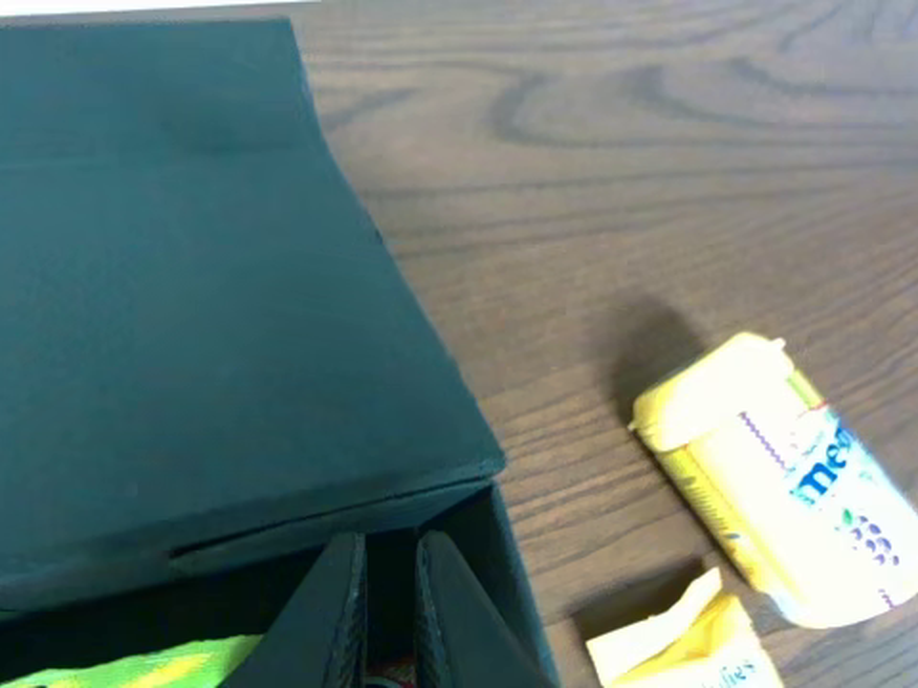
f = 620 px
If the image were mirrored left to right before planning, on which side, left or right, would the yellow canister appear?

left

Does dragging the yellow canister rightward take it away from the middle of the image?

yes

